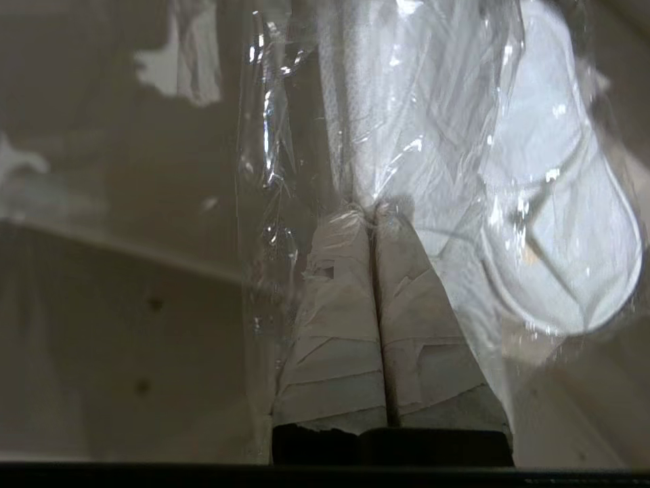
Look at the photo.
The depth of the surface at x=556, y=369 is 0.43 m.
Out of the surface at x=223, y=40 and the surface at x=106, y=308, the one further from the camera is the surface at x=106, y=308.
The surface at x=186, y=88 is at a depth of 0.22 m.
Checking the surface at x=206, y=49 against the surface at x=612, y=72, the one with less depth is the surface at x=206, y=49.
Taking depth into account, the surface at x=556, y=369 and the surface at x=177, y=44 are 0.44 m apart.
The distance separating the surface at x=106, y=308 and the surface at x=612, y=72 is roughly 0.35 m.
In the real scene, the surface at x=206, y=49 and the surface at x=186, y=88 are separated by 0.02 m, point to point.
Seen from the camera, the surface at x=177, y=44 lies at a depth of 0.21 m.
